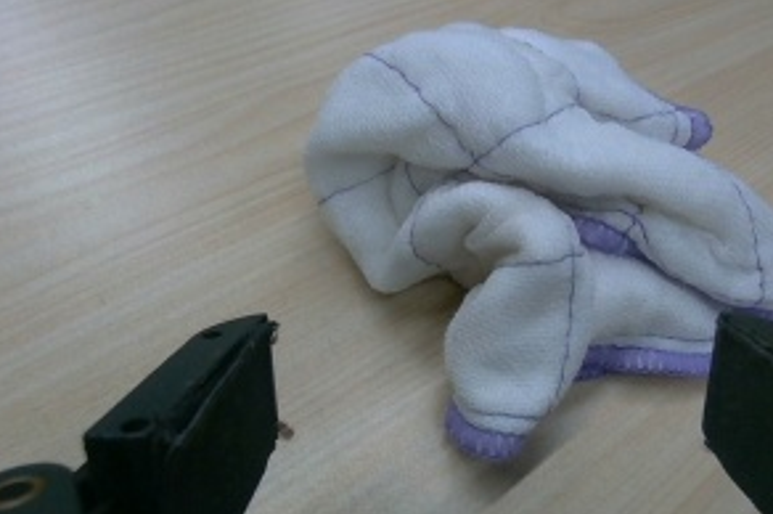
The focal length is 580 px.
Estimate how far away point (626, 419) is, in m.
0.145
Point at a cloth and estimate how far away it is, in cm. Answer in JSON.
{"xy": [506, 173], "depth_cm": 13.3}
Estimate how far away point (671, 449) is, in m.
0.142
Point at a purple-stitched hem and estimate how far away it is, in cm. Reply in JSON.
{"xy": [491, 446], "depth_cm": 12.8}
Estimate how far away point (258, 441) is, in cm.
8.8
